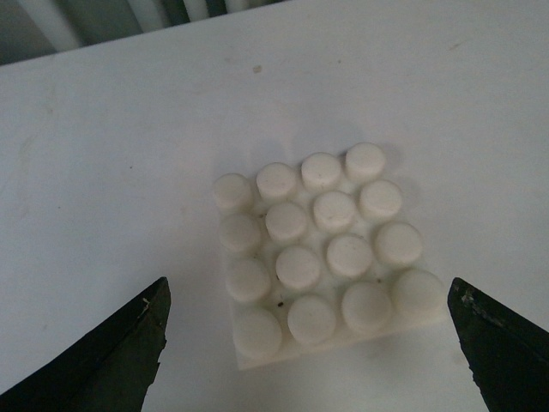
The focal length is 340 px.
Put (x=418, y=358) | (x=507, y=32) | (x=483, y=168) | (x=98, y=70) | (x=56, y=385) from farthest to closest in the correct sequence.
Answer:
(x=98, y=70) > (x=507, y=32) > (x=483, y=168) > (x=418, y=358) > (x=56, y=385)

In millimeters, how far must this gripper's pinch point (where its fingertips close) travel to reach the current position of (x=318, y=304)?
103

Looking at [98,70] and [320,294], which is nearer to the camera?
[320,294]

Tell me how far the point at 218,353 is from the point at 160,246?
8.3 centimetres

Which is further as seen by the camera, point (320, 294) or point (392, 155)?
point (392, 155)

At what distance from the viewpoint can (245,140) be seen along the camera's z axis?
27.3cm

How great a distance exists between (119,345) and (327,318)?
0.14 m

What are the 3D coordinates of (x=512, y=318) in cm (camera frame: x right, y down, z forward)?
(5.6, 2.5, 8.0)

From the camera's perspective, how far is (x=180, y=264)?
8.89 inches

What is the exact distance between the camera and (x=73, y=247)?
24.1 centimetres

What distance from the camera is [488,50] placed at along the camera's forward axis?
0.962 feet

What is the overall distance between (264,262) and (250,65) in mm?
197

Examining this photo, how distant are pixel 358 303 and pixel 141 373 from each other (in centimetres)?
13.6

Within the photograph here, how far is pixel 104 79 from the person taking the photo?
335 millimetres

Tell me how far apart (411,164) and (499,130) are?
74mm

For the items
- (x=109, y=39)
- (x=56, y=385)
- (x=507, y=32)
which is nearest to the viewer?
(x=56, y=385)

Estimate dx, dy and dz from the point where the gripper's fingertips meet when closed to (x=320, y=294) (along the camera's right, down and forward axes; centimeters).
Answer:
(1.9, 2.8, 10.4)

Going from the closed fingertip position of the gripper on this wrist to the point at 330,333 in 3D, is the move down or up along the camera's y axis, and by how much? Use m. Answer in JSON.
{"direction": "down", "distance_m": 0.046}

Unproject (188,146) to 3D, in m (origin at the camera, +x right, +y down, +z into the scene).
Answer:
(-0.070, -0.052, 0.277)

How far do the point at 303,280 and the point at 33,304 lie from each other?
179 mm

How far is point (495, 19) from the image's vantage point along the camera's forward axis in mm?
312

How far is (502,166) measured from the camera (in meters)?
0.24

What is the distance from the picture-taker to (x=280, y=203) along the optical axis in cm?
23.2

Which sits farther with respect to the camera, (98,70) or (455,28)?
(98,70)

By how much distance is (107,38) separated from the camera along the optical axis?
39.2cm

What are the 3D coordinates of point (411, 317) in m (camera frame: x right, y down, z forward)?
(0.078, 0.061, 0.193)

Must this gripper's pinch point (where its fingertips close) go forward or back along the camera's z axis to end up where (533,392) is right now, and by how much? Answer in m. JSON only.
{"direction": "back", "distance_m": 0.029}
